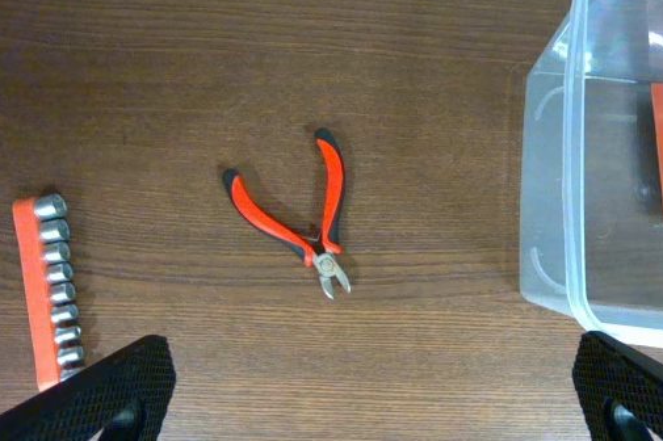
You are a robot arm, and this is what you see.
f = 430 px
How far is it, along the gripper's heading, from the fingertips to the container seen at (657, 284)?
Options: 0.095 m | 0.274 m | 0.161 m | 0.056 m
0.161 m
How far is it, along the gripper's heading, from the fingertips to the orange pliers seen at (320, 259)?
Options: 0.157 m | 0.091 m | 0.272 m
0.157 m
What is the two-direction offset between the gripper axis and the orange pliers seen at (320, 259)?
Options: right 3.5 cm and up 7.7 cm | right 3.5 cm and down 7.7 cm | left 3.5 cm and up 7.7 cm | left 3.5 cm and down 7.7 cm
left 3.5 cm and down 7.7 cm
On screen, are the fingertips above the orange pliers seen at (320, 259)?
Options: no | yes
no
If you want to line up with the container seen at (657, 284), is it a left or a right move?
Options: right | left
right
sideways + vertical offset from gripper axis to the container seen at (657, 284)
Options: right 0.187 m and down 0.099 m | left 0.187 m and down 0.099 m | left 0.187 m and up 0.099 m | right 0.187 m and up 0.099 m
right 0.187 m and down 0.099 m
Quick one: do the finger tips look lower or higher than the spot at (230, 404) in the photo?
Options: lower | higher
higher
